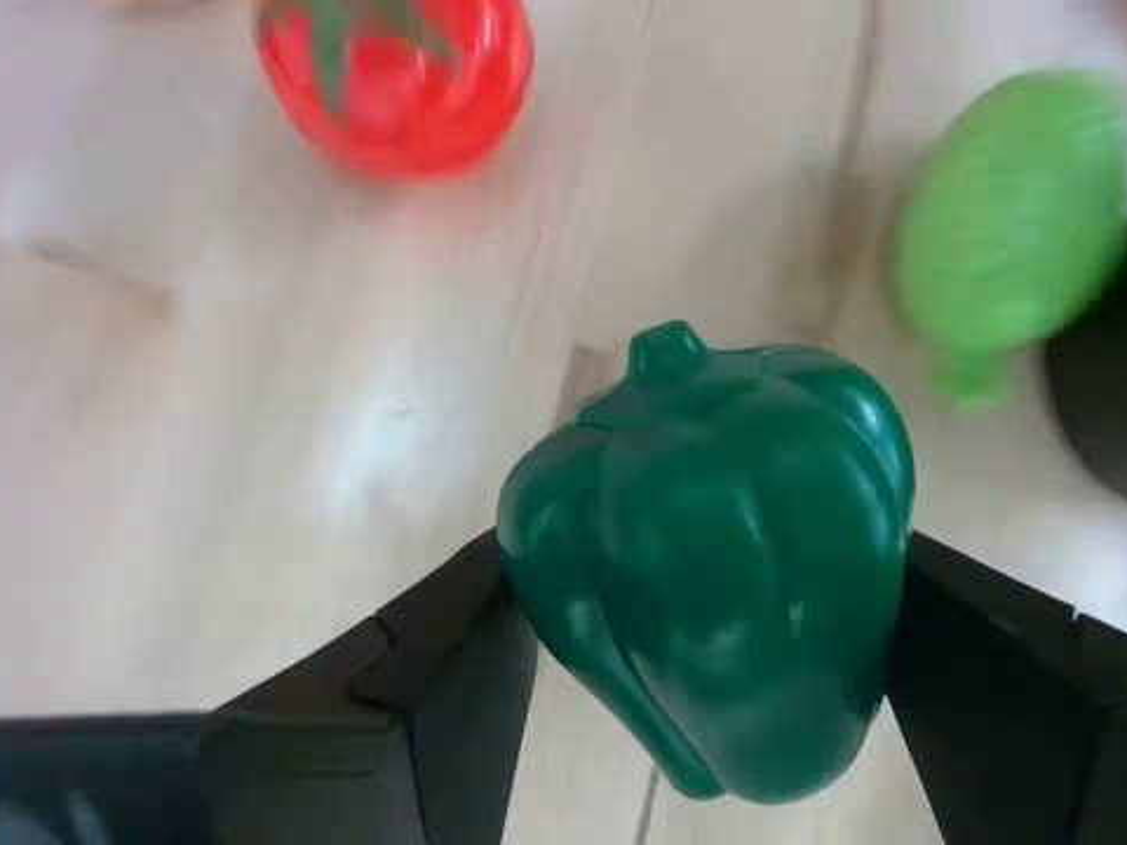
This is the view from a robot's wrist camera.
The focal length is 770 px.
How broad is the green pepper, in centimetres? Tell me briefly.
Around 4.6 cm, I'd say.
